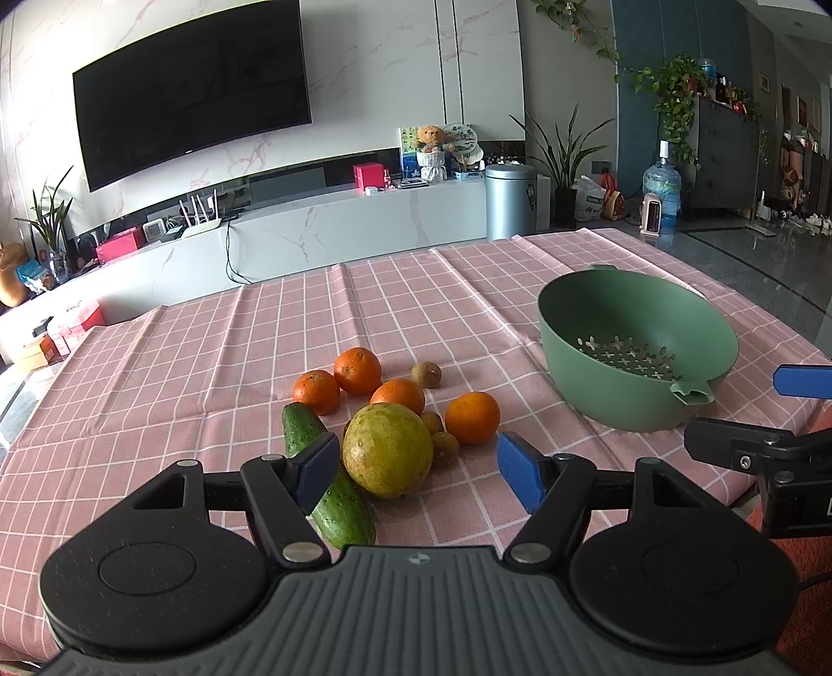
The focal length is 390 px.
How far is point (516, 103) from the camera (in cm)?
184.1
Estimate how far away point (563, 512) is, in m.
0.073
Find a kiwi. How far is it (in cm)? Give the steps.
Location: (446, 446)
Endpoints: (445, 431), (445, 466)
Apparent span = 466 - 431 = 35 px
Actual span: about 2.7 cm
Distance = focal length * actual span / apparent span = 390 * 2.7 / 35 = 30.1 cm
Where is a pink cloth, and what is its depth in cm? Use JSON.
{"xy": [195, 378], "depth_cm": 41.2}
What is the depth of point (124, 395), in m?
0.394
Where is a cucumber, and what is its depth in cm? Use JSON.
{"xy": [342, 515], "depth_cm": 22.4}
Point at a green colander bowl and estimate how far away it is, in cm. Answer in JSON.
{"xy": [639, 350], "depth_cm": 38.4}
